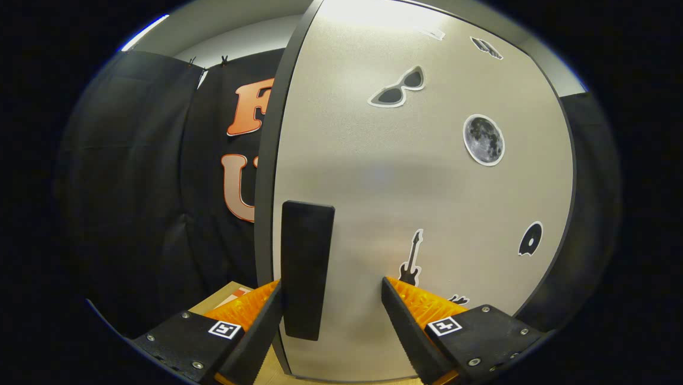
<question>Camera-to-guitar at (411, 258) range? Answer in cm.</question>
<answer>roughly 13.7cm</answer>
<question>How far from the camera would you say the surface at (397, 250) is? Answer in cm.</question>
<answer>roughly 13.7cm</answer>
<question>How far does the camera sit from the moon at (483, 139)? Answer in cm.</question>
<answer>roughly 12.3cm</answer>
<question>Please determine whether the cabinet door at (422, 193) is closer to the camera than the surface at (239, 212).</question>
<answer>yes</answer>
